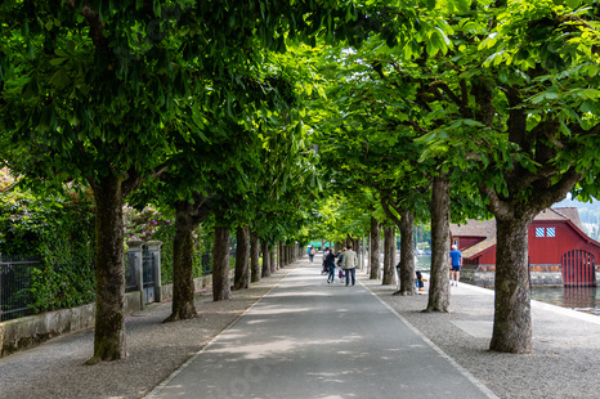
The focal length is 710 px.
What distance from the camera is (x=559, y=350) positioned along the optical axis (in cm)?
1324

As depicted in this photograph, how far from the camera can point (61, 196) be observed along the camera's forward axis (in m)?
17.4

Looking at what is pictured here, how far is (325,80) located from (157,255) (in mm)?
15153

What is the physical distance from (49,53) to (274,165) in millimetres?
3692

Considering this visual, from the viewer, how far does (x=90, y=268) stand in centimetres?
1865

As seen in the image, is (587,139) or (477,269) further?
(477,269)

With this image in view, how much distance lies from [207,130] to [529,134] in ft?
18.3

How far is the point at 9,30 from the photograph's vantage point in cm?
732

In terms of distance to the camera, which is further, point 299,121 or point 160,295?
point 160,295

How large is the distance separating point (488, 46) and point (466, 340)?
7.77 metres

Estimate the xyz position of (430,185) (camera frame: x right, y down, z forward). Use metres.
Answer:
(4.21, -0.40, 23.48)

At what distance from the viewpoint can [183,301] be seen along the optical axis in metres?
19.0

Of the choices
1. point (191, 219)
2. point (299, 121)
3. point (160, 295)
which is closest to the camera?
point (299, 121)

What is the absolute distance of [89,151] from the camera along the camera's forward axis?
11.2 metres

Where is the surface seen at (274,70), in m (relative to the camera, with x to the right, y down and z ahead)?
(-0.35, -1.69, 9.54)

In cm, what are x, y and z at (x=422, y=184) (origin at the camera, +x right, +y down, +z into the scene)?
(375, -41, 2223)

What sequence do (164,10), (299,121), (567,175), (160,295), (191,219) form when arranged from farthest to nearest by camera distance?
1. (160,295)
2. (191,219)
3. (567,175)
4. (299,121)
5. (164,10)

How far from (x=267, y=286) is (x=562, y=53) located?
30.9 metres

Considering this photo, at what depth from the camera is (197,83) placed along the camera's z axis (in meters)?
8.34

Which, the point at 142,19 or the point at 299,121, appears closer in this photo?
the point at 142,19

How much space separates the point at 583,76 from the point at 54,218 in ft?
40.2

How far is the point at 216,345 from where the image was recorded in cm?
1383

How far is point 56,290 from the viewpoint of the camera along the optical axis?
1651 centimetres
